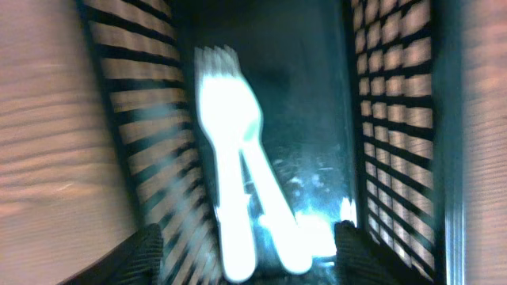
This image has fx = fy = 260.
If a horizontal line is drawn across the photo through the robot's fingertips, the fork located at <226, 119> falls above it.
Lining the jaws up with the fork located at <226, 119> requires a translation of 1.9 centimeters to the left and 1.1 centimeters up.
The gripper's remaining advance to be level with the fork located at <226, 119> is 9.0 centimeters.
